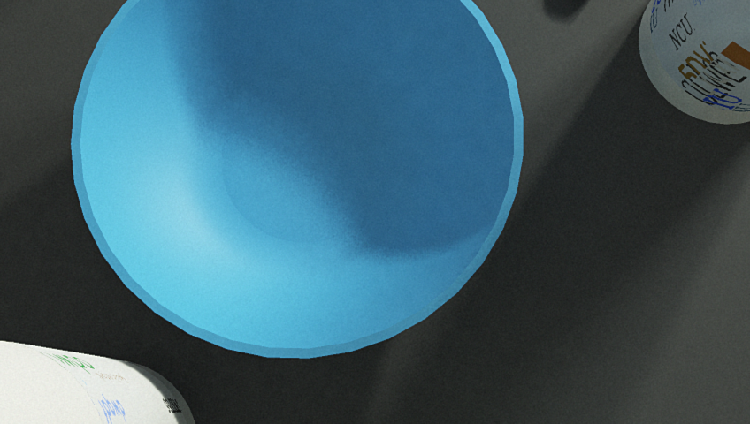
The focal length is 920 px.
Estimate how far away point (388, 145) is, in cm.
33.4
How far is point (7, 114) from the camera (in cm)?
34.1
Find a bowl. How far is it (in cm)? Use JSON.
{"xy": [296, 163], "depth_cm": 33.3}
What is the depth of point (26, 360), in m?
0.20
